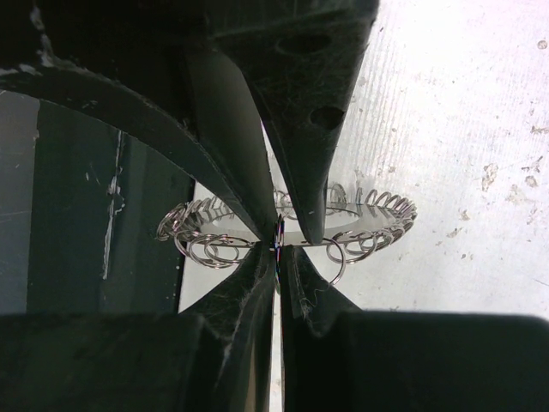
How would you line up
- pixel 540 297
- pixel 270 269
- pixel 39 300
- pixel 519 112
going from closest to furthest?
pixel 270 269 < pixel 519 112 < pixel 540 297 < pixel 39 300

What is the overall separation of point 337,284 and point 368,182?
0.287 ft

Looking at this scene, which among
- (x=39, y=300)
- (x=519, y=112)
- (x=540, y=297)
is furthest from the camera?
(x=39, y=300)

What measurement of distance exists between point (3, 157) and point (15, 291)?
0.118 metres

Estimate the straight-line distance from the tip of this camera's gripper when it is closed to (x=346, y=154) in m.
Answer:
0.161

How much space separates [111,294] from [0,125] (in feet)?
0.550

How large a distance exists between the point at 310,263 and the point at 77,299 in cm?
29.0

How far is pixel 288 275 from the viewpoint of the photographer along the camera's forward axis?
0.106 meters

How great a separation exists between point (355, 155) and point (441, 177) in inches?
2.69

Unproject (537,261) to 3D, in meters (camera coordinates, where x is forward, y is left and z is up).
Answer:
(0.288, -0.209, -0.044)

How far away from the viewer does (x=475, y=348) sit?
0.105ft

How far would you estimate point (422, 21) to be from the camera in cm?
26.8

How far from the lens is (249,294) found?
91mm

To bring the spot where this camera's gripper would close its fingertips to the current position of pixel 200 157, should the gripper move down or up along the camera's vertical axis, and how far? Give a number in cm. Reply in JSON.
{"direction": "up", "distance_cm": 3.1}

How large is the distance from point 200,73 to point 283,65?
3.7cm

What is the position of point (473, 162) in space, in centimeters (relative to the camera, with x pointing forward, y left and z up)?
(28.1, -15.3, 3.3)

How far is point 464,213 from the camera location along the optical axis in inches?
11.31

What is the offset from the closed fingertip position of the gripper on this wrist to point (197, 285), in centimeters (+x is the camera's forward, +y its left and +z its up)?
(16.9, 6.6, -4.9)

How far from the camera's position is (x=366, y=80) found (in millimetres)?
279

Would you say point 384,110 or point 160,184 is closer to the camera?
point 384,110

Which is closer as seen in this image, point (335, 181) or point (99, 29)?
point (99, 29)

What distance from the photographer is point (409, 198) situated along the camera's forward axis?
0.289m

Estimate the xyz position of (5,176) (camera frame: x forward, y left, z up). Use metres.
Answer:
(0.318, 0.227, 0.025)

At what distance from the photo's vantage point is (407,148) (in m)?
0.284

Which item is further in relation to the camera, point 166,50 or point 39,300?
point 39,300

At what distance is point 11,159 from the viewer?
31.4 cm

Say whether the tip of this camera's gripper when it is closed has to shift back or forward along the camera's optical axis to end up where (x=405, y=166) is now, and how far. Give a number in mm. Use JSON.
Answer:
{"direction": "forward", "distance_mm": 137}
